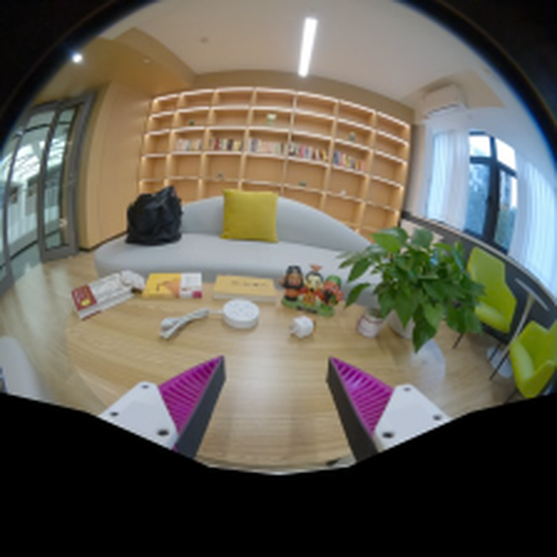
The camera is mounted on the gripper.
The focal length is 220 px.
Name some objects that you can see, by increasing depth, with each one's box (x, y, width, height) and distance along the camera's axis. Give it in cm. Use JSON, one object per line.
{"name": "green potted plant", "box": [341, 226, 141, 127], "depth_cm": 42.5}
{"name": "white jar", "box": [358, 308, 25, 30], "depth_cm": 57.1}
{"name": "white round power strip", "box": [224, 298, 35, 30], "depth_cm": 57.2}
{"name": "yellow book", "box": [142, 274, 59, 24], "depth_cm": 64.1}
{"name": "colorful figurine", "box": [323, 276, 20, 30], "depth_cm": 64.7}
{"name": "colorful figurine", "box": [278, 266, 25, 37], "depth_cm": 66.5}
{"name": "colorful figurine", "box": [301, 264, 22, 42], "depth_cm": 66.7}
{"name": "yellow book", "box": [214, 276, 62, 25], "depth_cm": 69.1}
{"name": "black bag", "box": [127, 186, 55, 60], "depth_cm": 107.3}
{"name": "yellow pillow", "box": [221, 189, 57, 55], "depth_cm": 145.0}
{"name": "grey sofa", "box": [94, 196, 274, 97], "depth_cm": 159.4}

